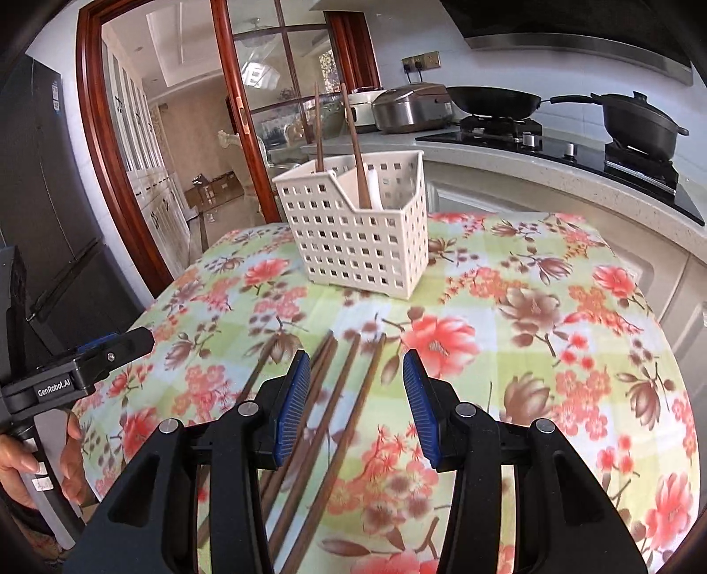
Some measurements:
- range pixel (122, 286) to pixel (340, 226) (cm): 141.7
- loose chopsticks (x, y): (333, 399)
